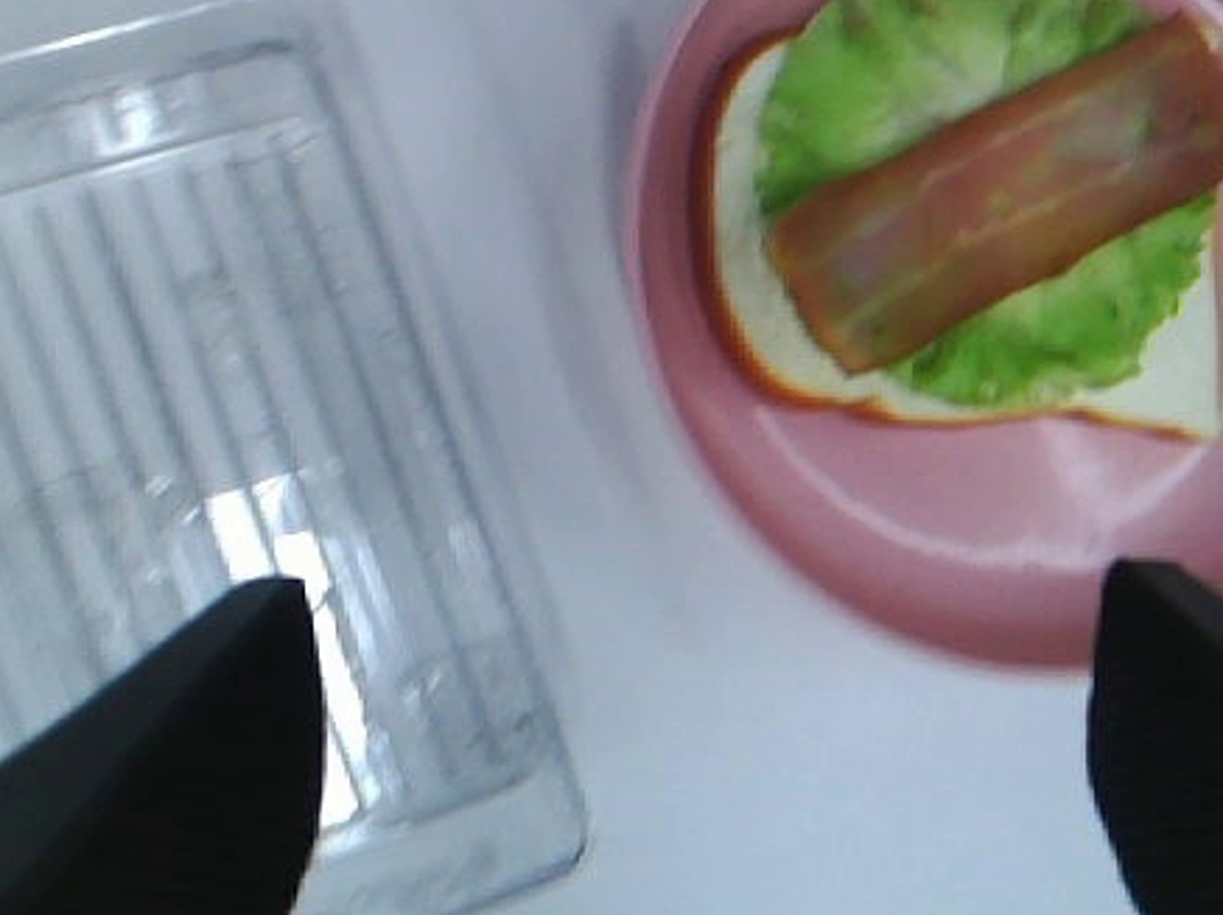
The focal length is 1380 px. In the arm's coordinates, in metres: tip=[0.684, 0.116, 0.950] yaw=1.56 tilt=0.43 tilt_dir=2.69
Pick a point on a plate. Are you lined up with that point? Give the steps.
Plate: pixel (972, 538)
Where the gripper would land: (510, 453)
Gap right in the image ≈ 0.117 m
Gap up in the image ≈ -0.022 m
Image right, in the arm's axes = (cos(yaw), sin(yaw)) = (cos(1.56), sin(1.56)) = (0.011, 1.000)
Image up, in the arm's axes = (-sin(yaw), cos(yaw)) = (-1.000, 0.011)
Move = gap right × image right + gap up × image up = 0.117 × (0.011, 1.000) + (-0.022) × (-1.000, 0.011) = (0.023, 0.117) m
New position = tip + move = (0.684, 0.116) + (0.023, 0.117) = (0.707, 0.233) m
Length of the move = √(0.023² + 0.117²) = 0.119 m
Lined up (within 0.02 m)? 0.119 ≥ 0.02, so no
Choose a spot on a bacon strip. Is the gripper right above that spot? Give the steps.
Bacon strip: pixel (896, 250)
Where the gripper would land: (510, 453)
Gap right in the image ≈ 0.086 m
Gap up in the image ≈ 0.050 m
Image right, in the arm's axes = (cos(yaw), sin(yaw)) = (cos(1.56), sin(1.56)) = (0.011, 1.000)
Image up, in the arm's axes = (-sin(yaw), cos(yaw)) = (-1.000, 0.011)
Move = gap right × image right + gap up × image up = 0.086 × (0.011, 1.000) + 0.050 × (-1.000, 0.011) = (-0.049, 0.087) m
New position = tip + move = (0.684, 0.116) + (-0.049, 0.087) = (0.635, 0.203) m
Length of the move = √((-0.049)² + 0.087²) = 0.100 m
Lined up (within 0.02 m)? 0.100 ≥ 0.02, so no
